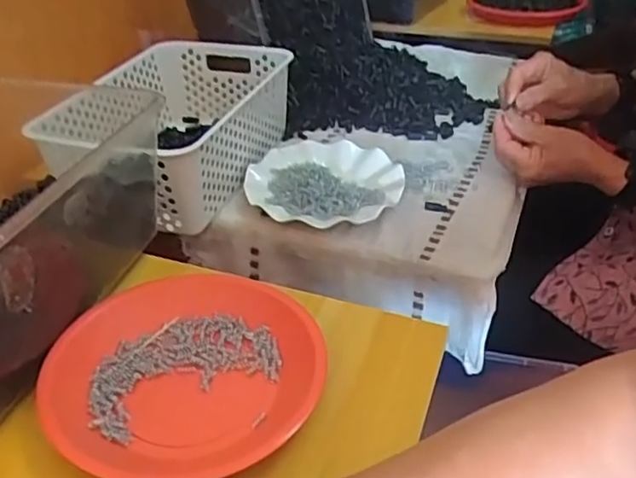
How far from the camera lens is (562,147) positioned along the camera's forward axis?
690mm

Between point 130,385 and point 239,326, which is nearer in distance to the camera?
point 130,385

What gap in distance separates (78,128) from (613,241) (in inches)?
26.27

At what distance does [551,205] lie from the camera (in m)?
0.805

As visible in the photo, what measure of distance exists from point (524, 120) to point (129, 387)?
0.531 metres

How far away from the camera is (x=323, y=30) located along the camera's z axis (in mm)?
1020

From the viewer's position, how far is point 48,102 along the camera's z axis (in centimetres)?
72.2

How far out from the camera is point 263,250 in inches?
27.74

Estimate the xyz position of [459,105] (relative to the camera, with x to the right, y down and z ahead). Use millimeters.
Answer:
(210, -197, 927)

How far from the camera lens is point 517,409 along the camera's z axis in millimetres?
349

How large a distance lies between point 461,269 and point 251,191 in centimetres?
25.2

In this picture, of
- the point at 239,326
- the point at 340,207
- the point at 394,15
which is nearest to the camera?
the point at 239,326

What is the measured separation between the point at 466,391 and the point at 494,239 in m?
0.186

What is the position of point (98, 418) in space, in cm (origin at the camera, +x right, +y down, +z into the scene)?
(-15.1, 12.3, 43.0)

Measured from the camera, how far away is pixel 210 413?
441mm

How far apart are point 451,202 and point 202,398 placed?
0.390 meters

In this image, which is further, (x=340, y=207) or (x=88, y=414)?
(x=340, y=207)

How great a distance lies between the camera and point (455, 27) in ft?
4.464

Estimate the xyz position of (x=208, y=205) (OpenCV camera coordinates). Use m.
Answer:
(-0.121, -0.037, 0.693)

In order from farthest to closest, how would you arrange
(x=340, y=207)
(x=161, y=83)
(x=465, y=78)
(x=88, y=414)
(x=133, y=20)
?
(x=133, y=20) > (x=465, y=78) > (x=161, y=83) > (x=340, y=207) > (x=88, y=414)

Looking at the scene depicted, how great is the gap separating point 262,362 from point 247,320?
1.72 inches

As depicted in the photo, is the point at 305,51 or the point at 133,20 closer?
the point at 305,51

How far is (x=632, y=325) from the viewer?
2.291 feet
